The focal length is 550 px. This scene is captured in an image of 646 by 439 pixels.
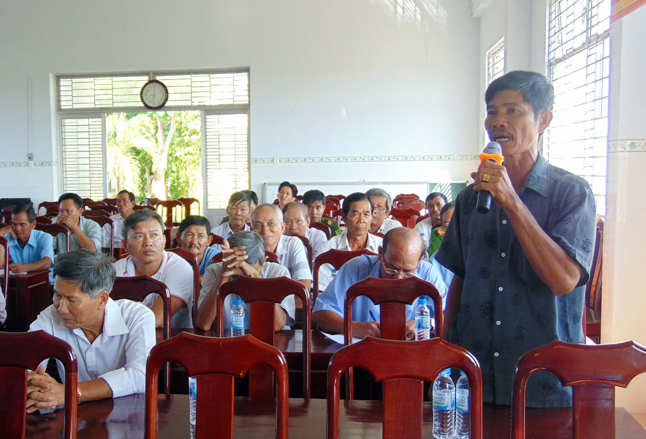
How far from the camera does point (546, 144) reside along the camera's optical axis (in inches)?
223

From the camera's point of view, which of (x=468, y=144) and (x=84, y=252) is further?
(x=468, y=144)

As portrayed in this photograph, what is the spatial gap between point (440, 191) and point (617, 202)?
17.7 ft

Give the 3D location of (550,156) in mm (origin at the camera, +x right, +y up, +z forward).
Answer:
(2315, 636, 5570)

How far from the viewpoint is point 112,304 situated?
1.86 meters

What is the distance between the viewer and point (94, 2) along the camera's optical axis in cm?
847

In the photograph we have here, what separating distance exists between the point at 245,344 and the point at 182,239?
2.35m

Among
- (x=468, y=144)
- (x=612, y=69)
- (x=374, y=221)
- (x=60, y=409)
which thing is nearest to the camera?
(x=60, y=409)

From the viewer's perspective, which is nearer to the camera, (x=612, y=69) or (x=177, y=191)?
(x=612, y=69)

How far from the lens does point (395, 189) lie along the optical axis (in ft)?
27.1

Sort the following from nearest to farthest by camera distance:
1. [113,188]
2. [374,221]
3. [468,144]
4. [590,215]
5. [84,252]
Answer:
[590,215], [84,252], [374,221], [468,144], [113,188]

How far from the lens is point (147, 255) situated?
110 inches

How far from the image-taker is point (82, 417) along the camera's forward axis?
1.51 metres

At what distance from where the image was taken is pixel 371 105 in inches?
326

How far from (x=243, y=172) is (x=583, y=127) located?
17.9 ft

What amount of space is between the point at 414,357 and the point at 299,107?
7503 millimetres

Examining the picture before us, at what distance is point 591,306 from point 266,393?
2.43 m

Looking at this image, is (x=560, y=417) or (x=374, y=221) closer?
(x=560, y=417)

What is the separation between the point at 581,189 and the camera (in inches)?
49.6

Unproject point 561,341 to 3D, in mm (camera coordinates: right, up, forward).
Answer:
(487, -249, 1119)

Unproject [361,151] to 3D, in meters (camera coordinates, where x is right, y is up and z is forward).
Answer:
(0.58, 1.04, 8.34)

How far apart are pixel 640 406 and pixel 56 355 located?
111 inches

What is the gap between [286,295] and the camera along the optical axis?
80.7 inches
